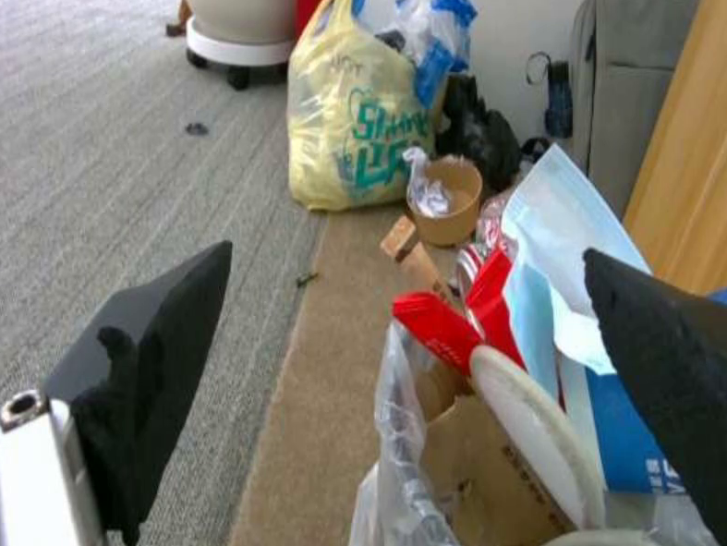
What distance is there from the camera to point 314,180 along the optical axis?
2.782 feet

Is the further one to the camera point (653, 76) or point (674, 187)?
point (653, 76)

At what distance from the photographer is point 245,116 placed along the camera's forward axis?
3.807 feet

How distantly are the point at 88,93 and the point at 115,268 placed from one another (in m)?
0.624

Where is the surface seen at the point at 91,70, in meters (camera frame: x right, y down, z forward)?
(-0.756, -0.424, 1.262)

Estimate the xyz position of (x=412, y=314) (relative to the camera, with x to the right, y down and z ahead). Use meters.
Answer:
(0.028, 0.017, 0.254)

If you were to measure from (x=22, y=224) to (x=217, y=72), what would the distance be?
706 mm

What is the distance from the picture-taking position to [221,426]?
0.561 metres

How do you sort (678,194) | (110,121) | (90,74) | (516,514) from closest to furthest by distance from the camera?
(516,514), (678,194), (110,121), (90,74)

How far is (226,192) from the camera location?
0.910 m

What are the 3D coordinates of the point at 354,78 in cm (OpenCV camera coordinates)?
(-1.5, -26.5, 81.3)

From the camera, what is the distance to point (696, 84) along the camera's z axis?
2.134 feet

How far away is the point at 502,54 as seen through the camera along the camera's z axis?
37.78 inches

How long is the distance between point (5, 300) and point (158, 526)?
0.394 m

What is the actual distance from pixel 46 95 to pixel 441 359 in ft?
4.109

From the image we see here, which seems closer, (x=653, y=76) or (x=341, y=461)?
(x=341, y=461)

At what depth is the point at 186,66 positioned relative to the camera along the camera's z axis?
52.97 inches

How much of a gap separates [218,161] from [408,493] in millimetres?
874

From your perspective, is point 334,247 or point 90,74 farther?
point 90,74

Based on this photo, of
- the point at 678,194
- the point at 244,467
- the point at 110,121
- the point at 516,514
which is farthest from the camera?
the point at 110,121

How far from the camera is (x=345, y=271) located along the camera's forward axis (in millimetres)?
775

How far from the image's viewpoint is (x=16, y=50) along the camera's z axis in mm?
1310

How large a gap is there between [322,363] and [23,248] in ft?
1.707
